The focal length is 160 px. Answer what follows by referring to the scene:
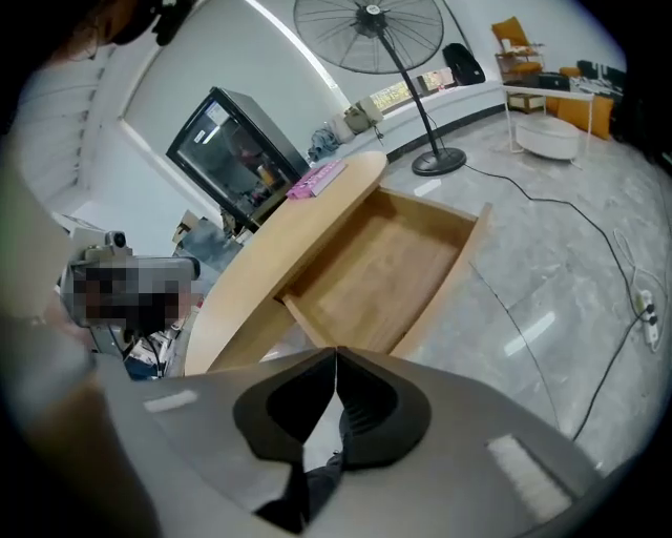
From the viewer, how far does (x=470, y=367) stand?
0.334 metres

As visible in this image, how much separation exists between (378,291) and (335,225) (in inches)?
5.98

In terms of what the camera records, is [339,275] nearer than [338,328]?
No

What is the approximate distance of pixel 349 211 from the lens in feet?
0.972

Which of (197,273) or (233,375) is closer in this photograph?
(233,375)

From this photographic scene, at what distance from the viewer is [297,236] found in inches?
13.58

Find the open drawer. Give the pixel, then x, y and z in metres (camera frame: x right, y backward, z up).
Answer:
(377, 278), at (0.083, -0.315, -0.019)

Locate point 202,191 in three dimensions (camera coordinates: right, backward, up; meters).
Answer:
(-1.414, -1.285, 0.823)

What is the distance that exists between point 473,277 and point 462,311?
0.438ft

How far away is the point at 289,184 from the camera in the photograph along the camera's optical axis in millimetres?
691

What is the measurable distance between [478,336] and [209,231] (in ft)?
6.600

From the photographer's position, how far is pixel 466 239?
0.812ft

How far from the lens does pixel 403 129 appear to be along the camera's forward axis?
1.063 m

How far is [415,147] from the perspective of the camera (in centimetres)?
118.5

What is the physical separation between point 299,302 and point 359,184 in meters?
0.294

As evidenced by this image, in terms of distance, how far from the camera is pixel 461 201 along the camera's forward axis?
0.646 m

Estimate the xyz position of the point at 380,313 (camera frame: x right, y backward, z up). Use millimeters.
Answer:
(82, -282, -81)

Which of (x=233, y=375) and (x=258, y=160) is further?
(x=258, y=160)
